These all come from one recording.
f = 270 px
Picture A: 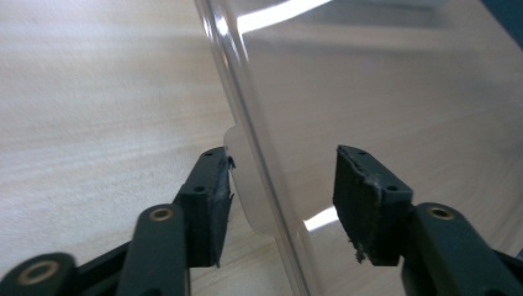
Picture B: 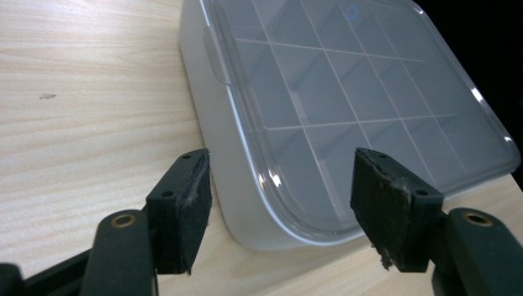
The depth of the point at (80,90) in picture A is 115 millimetres.
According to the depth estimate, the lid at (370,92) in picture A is 216 millimetres from the camera.
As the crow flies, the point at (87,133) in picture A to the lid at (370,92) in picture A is 196 millimetres.
